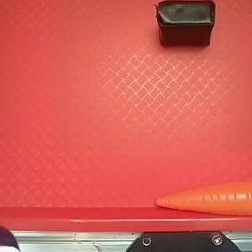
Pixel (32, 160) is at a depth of 30.9 centimetres.
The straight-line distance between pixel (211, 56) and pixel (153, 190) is 14.3 centimetres.
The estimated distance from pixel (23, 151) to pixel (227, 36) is 23.0 centimetres.
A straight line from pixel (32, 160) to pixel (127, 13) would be 17.4 centimetres long.
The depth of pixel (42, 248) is 30.7 centimetres.
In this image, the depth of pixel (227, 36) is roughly 31.3 centimetres.
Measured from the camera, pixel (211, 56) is 31.1 centimetres away.
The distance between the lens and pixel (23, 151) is 31.0 centimetres.
